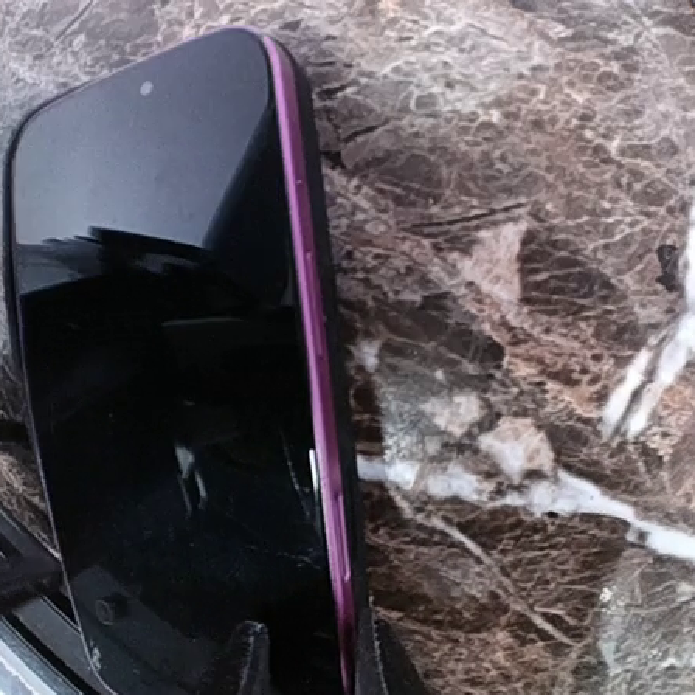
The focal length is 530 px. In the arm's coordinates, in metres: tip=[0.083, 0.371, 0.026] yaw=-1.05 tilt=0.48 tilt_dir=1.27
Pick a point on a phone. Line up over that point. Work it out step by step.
Phone: at (168, 262)
Where the gripper would land: (313, 643)
Error right in the picture ≈ -0.027 m
Error up in the picture ≈ 0.072 m
Picture right, in the arm's axes = (cos(yaw), sin(yaw)) = (cos(-1.05), sin(-1.05)) = (0.498, -0.867)
Picture up, in the arm's axes = (-sin(yaw), cos(yaw)) = (0.867, 0.498)
Move = error right · picture right + error up · picture up = -0.027 · (0.498, -0.867) + 0.072 · (0.867, 0.498) = (0.049, 0.059) m
New position = tip + move = (0.083, 0.371) + (0.049, 0.059) = (0.132, 0.430) m
Distance to move = √(0.049² + 0.059²) = 0.077 m
Lined up already (within 0.02 m)? 0.077 ≥ 0.02, so no
